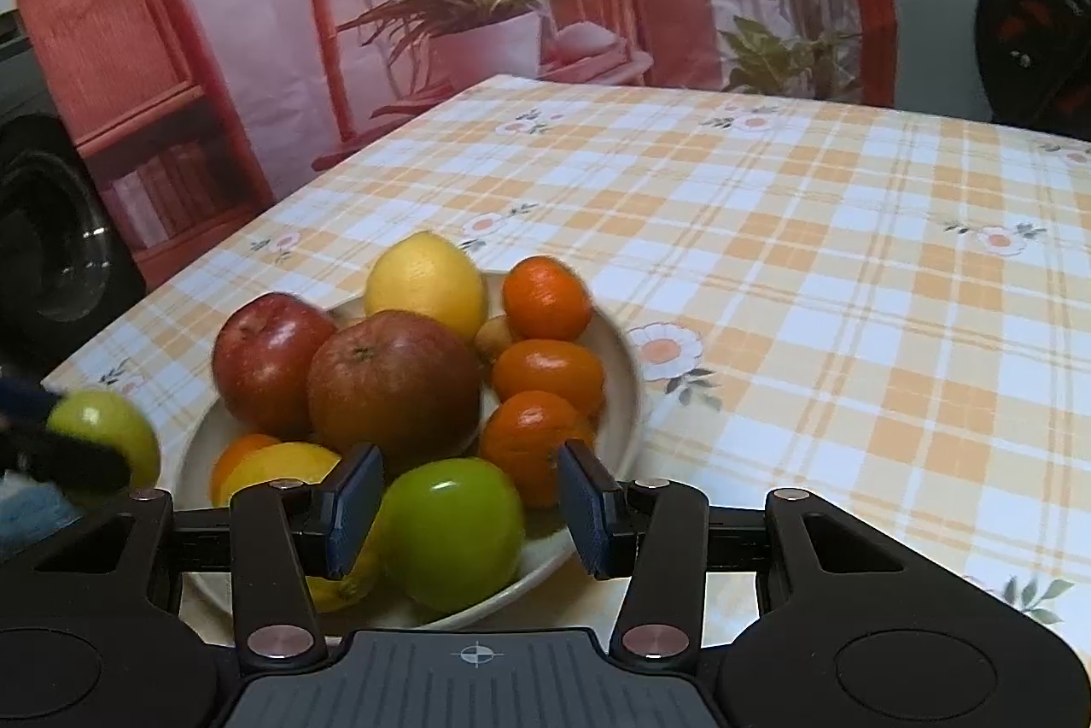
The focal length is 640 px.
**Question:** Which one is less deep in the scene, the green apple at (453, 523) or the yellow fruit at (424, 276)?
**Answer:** the green apple

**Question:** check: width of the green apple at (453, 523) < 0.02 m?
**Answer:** no

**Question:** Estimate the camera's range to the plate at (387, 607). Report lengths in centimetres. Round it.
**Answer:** approx. 19 cm

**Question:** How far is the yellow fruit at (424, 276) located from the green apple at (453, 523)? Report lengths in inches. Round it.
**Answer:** approx. 5 in

